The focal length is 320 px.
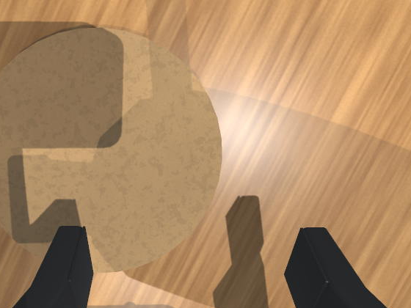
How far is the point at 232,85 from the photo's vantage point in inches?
5.10

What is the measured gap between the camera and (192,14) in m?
0.123

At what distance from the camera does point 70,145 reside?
0.386ft

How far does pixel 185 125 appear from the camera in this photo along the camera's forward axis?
124 mm

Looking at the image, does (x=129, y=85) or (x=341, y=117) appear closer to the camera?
(x=129, y=85)

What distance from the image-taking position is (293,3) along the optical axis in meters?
0.130

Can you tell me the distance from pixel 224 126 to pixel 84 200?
2.48 inches

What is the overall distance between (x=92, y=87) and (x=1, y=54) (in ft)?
0.123

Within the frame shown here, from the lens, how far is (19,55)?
0.110 meters

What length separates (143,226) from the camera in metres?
0.126

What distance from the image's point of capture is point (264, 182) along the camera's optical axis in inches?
5.39

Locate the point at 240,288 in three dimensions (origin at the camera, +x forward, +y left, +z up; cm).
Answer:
(14.1, -1.5, -5.7)

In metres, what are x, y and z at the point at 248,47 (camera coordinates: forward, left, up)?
(0.129, -0.017, 0.042)

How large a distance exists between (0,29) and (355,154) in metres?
0.150

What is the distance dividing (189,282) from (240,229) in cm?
3.1
